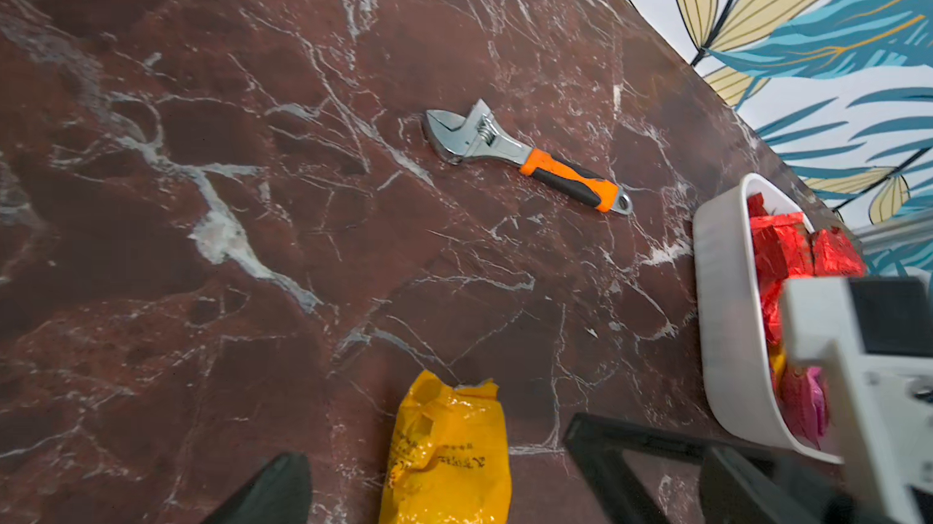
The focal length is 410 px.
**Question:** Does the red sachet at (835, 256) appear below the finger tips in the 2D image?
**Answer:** No.

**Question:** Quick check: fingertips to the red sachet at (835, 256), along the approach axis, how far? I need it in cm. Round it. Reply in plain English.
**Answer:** About 28 centimetres along the axis.

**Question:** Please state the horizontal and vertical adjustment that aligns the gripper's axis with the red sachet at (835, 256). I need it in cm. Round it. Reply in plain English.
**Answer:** The gripper should go 31 centimetres right and 11 centimetres down.

